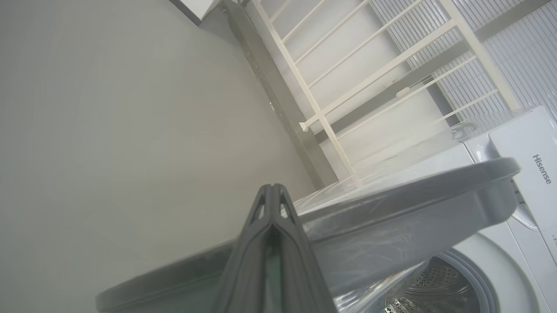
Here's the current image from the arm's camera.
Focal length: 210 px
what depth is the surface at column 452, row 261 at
~17.0 in
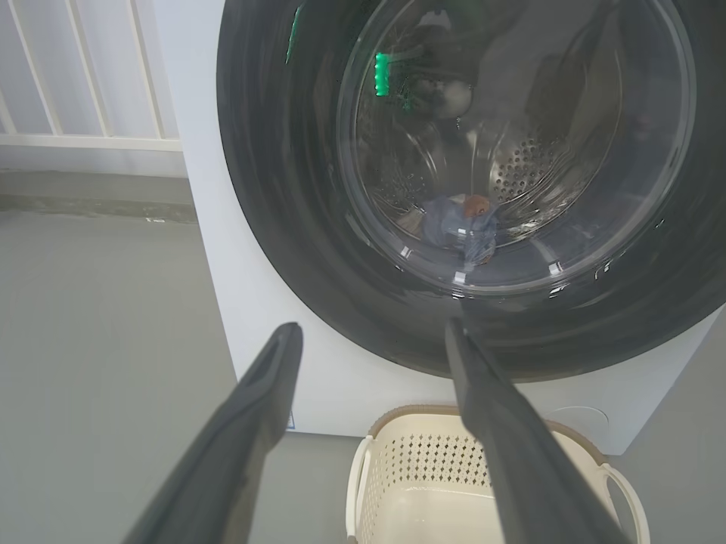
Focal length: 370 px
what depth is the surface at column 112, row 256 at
~45.6 in
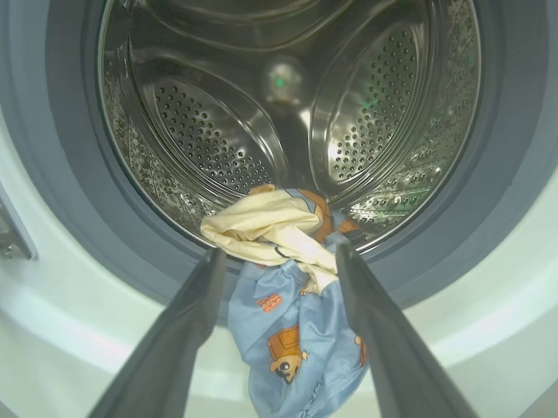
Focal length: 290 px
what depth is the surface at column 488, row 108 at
~7.6 in
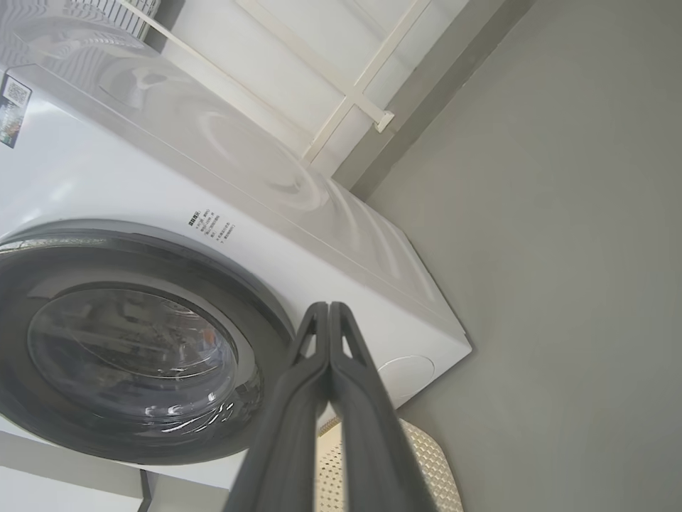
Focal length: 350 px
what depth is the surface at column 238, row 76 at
~48.1 in
